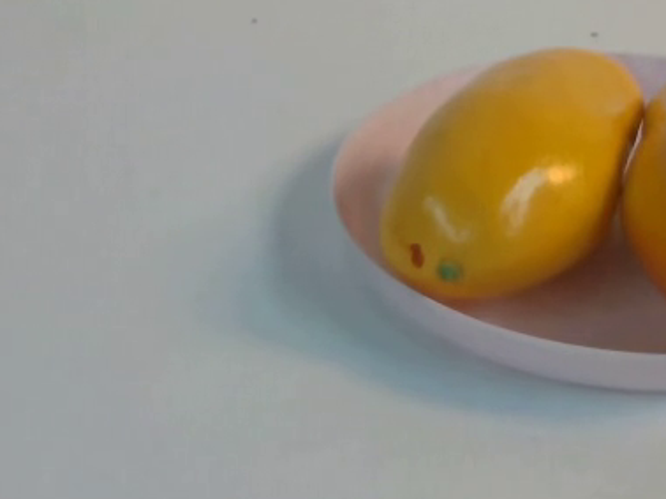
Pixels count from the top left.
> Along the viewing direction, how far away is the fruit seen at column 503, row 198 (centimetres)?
The depth is 29.8 centimetres.
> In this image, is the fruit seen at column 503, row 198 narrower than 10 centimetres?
yes
